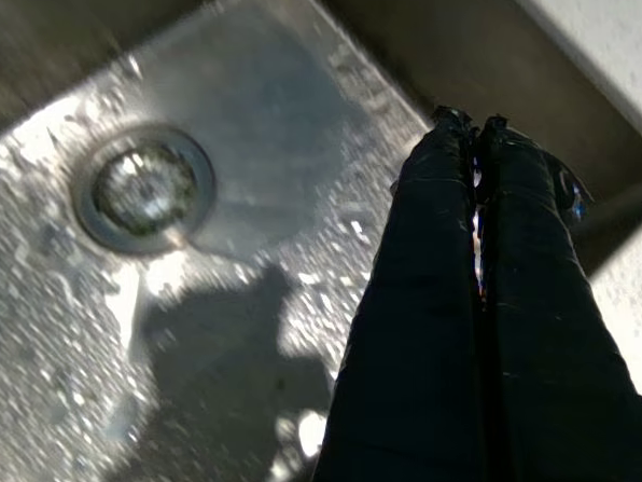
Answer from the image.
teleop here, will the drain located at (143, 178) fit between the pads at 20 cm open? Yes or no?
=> Yes
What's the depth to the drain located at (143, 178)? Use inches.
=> 24.0
